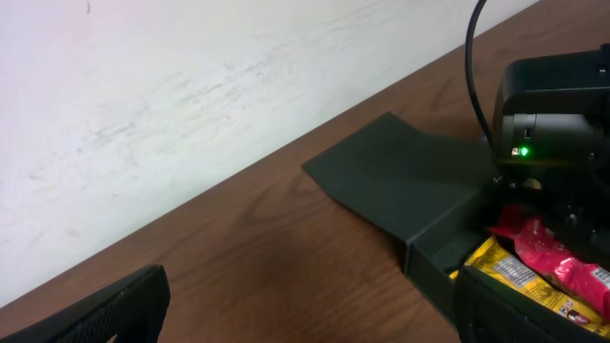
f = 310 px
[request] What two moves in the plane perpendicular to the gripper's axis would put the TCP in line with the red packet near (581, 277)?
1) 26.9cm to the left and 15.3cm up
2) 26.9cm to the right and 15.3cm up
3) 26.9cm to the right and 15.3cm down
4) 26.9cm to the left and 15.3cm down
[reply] 3
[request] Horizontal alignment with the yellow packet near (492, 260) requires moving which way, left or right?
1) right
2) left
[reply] 1
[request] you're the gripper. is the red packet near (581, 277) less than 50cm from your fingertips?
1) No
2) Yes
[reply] 2
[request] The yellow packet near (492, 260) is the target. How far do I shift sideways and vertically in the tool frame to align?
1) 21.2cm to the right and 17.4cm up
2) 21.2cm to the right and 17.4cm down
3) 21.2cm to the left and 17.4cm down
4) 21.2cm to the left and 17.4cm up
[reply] 2
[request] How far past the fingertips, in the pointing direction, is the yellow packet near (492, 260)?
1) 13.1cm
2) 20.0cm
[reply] 2
